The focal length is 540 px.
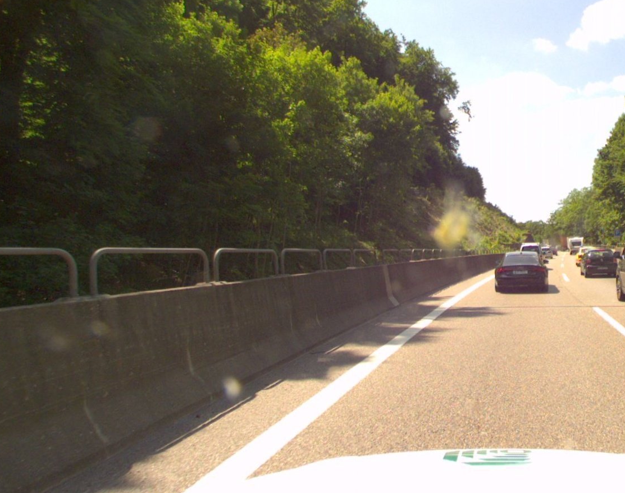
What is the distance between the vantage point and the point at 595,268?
23.1m

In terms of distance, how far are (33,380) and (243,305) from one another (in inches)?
121

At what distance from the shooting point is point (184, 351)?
609 centimetres

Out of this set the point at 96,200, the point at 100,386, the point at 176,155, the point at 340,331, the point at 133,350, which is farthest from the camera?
the point at 176,155

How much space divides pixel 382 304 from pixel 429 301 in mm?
2825

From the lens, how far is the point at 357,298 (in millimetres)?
11870

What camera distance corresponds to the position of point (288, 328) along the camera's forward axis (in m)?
8.46

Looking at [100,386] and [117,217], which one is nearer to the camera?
[100,386]

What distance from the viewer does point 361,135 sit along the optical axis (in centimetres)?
4831

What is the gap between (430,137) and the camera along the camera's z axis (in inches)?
2712

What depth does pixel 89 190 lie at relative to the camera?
22591 mm

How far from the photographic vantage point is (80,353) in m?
4.88

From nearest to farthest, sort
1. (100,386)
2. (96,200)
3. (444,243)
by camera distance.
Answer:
(100,386) < (96,200) < (444,243)

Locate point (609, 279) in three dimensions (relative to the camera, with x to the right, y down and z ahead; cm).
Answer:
(1329, 151, 2214)

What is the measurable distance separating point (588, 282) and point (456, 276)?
22.1ft

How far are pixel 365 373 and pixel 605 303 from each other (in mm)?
9159

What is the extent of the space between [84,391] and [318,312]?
5.20 metres

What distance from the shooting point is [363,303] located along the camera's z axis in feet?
40.2

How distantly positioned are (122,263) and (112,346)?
1950cm

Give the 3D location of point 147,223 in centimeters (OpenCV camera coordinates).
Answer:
(-708, -106, 2896)

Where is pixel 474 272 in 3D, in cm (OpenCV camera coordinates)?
(961, 159, 3123)

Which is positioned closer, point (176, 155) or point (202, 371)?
point (202, 371)

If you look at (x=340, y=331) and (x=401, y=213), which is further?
(x=401, y=213)
